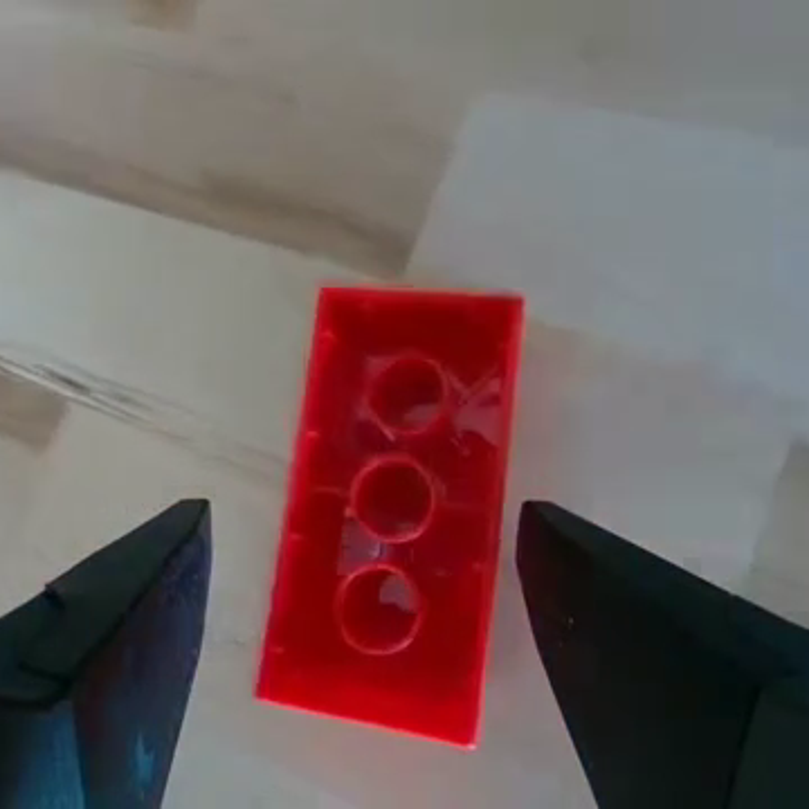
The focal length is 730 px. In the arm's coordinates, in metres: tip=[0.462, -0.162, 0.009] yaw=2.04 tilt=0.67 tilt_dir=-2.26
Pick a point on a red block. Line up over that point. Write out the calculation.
Red block: at (378, 630)
Where the gripper would land: (377, 537)
Error right in the image: about 0.001 m
Error up in the image: about -0.014 m
Image right, in the arm's axes = (cos(yaw), sin(yaw)) = (cos(2.04), sin(2.04)) = (-0.452, 0.892)
Image up, in the arm's axes = (-sin(yaw), cos(yaw)) = (-0.892, -0.452)
Move = error right * image right + error up * image up = 0.001 * (-0.452, 0.892) + (-0.014) * (-0.892, -0.452) = (0.012, 0.007) m
Goal = tip + move = (0.462, -0.162) + (0.012, 0.007) = (0.474, -0.155) m
Length of the move = sqrt(0.012^2 + 0.007^2) = 0.014 m
Lined up already (within 0.02 m)? 0.014 < 0.02, so yes
